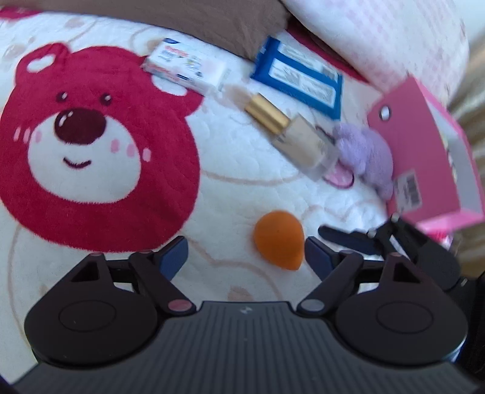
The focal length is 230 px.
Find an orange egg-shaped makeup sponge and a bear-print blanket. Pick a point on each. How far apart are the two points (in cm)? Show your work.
Orange egg-shaped makeup sponge: pixel (279, 239), depth ≈ 16.9 cm
Bear-print blanket: pixel (91, 145), depth ≈ 15.4 cm
Difference across the image ≈ 17.1 cm
Depth difference = 16.9 - 15.4 = 1.5 cm
Straight-line distance = √(difference across the image² + depth difference²) = √(17.1² + 1.5²) = 17.2 cm
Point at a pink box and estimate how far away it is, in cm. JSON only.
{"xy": [423, 170], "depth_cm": 21.2}
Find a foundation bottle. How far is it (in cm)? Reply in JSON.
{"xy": [297, 135], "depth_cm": 21.4}
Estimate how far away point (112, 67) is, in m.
0.179
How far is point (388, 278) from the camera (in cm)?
6.6
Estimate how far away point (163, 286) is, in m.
0.070
